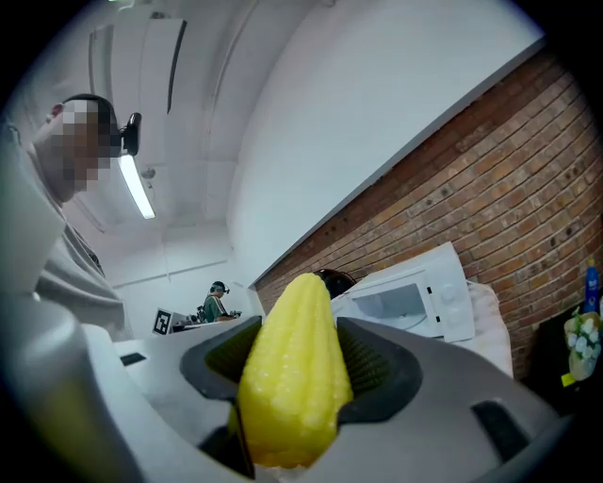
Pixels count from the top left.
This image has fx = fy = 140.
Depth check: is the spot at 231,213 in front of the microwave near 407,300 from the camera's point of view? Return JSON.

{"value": false}

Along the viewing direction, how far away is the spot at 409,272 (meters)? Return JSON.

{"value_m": 0.382}

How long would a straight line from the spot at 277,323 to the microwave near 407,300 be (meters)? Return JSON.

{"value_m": 0.730}

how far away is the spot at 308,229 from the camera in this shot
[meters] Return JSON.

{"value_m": 0.950}

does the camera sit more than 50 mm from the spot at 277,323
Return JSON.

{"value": true}

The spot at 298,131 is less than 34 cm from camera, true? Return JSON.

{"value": false}

